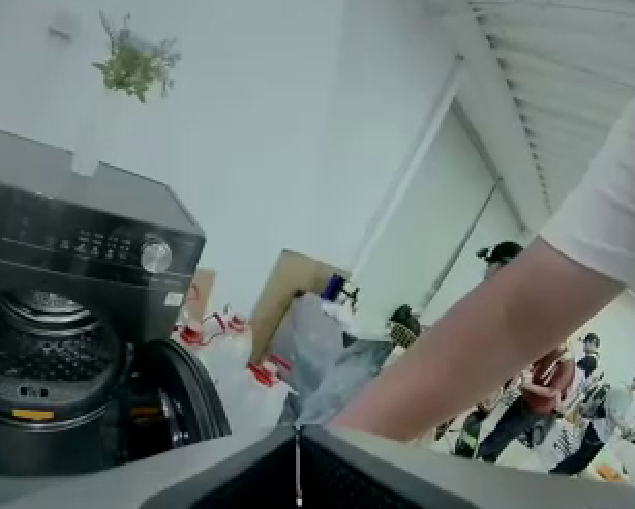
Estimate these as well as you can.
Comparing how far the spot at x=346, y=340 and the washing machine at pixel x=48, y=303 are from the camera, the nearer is the washing machine at pixel x=48, y=303.
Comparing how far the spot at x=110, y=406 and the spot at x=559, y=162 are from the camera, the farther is the spot at x=559, y=162.
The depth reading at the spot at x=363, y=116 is 1.70 meters.
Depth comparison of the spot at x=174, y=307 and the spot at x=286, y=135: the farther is the spot at x=286, y=135.
